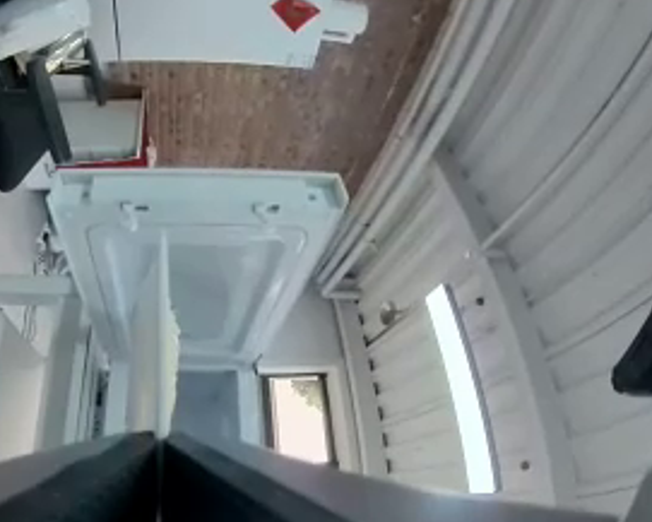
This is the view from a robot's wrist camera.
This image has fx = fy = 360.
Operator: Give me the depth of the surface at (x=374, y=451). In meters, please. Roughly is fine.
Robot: 2.70m
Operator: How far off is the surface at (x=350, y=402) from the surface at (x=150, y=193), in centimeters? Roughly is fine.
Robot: 296cm
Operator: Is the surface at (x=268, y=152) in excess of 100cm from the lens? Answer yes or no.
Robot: yes
